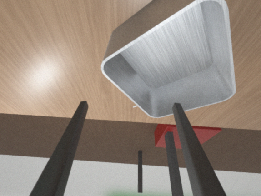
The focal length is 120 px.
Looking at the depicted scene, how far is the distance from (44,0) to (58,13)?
18 mm

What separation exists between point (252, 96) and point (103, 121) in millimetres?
1719

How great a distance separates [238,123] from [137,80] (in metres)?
0.342

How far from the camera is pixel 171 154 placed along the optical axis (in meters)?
1.273

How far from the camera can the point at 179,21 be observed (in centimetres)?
15.4

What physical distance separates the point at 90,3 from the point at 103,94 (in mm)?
174

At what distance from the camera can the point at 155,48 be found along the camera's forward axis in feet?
0.606

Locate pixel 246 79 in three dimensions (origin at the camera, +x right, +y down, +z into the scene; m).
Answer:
(0.212, -0.034, 0.228)

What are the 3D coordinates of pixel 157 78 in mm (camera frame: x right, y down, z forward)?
(50, -38, 232)

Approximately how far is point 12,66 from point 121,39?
9.37 inches

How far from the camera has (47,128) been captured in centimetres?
216.9

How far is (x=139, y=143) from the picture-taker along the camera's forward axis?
8.281 feet

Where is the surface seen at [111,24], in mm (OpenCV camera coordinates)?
(-25, -99, 163)

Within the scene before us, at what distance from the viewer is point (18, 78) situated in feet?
0.836

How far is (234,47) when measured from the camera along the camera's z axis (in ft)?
0.596

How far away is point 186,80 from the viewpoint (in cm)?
22.3

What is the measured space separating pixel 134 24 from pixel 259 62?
214mm

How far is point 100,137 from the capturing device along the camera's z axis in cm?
238.1
